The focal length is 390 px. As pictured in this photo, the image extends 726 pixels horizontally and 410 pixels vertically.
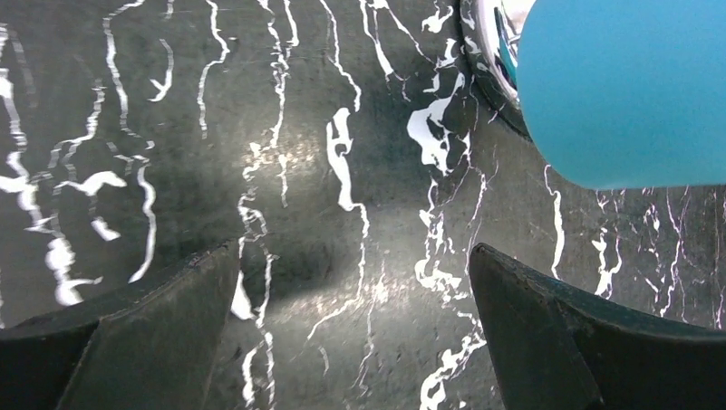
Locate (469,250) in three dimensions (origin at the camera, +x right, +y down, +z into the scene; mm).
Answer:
(62, 26, 229)

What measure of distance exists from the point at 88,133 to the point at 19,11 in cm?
5.2

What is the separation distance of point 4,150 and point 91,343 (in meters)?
0.14

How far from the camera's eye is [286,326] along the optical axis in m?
0.20

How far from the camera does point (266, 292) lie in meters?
0.19

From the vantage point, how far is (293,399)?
19.8 cm

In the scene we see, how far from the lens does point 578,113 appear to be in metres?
0.12

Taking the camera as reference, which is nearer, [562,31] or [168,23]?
[562,31]

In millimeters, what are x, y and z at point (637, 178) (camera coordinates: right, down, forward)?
(92, -9, 130)

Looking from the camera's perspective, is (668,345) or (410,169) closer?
(668,345)

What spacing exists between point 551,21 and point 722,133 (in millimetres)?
58

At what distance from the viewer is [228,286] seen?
0.14 metres

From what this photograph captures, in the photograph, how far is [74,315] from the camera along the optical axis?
7.8cm

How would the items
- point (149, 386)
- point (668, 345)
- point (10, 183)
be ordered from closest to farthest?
point (668, 345)
point (149, 386)
point (10, 183)

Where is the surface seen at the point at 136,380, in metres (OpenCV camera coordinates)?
(-0.048, 0.037, 0.081)

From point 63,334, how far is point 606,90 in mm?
140

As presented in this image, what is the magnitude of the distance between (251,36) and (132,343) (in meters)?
0.15

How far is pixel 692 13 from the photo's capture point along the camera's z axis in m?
0.09

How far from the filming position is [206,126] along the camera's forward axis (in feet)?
0.58

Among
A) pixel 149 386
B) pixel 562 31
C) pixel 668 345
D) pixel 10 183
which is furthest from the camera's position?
pixel 10 183

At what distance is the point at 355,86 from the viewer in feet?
0.66

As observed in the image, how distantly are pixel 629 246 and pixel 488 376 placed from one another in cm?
14.0

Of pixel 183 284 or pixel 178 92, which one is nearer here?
pixel 183 284
